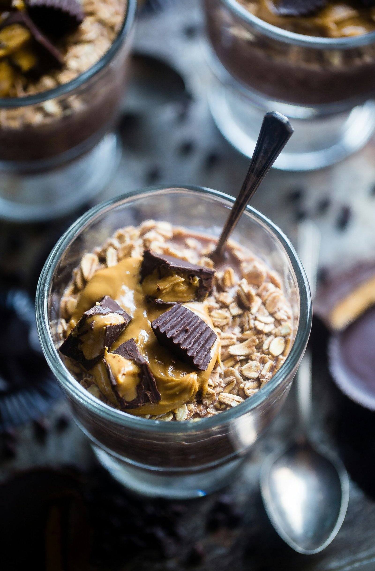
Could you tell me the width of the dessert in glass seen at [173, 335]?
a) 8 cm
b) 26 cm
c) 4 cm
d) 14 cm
a
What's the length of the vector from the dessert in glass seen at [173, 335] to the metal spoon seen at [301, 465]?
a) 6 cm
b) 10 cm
b
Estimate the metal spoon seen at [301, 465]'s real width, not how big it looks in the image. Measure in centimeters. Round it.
3 cm.
